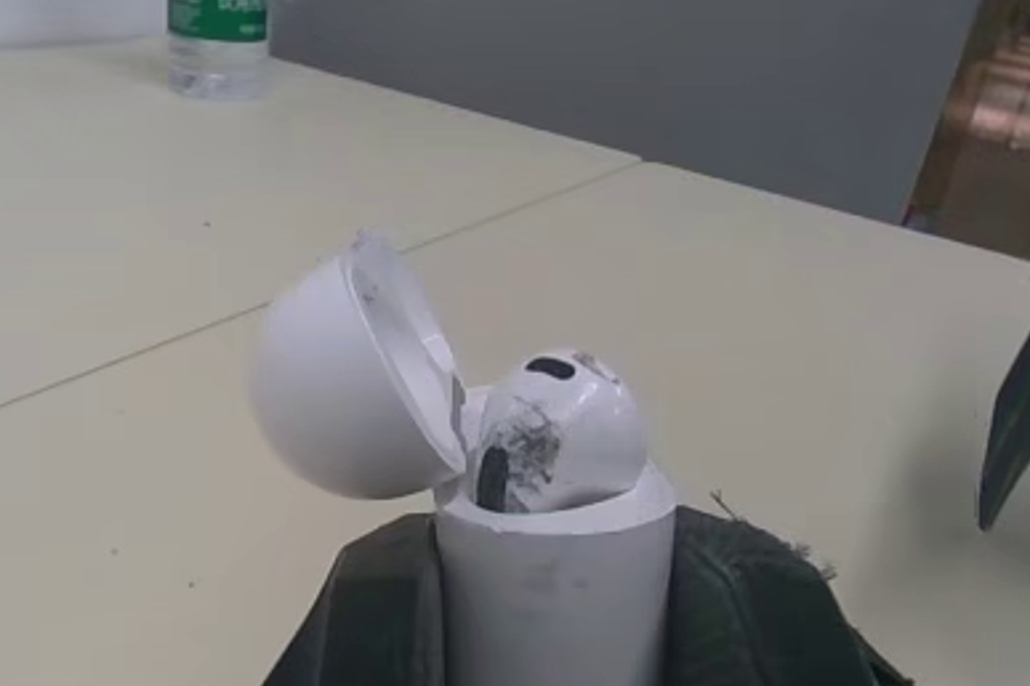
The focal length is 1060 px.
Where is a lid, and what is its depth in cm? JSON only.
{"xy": [355, 386], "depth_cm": 8.0}
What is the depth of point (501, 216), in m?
0.53
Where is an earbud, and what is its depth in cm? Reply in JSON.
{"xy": [562, 445], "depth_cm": 7.8}
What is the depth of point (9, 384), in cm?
31.3
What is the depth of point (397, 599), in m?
0.08
